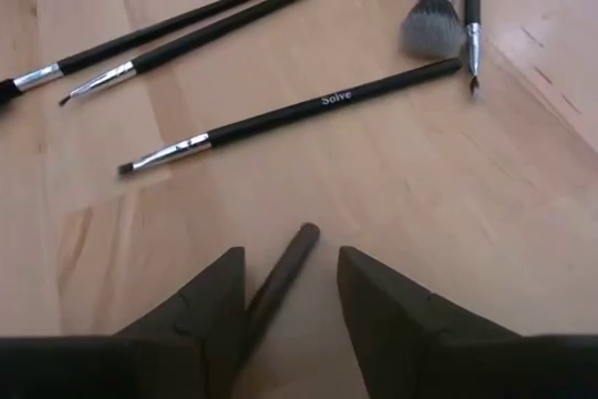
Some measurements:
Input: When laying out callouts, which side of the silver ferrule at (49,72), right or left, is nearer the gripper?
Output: Right.
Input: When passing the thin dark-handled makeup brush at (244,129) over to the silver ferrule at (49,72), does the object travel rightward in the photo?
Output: No.
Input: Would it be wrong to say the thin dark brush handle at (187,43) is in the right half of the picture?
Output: Yes.
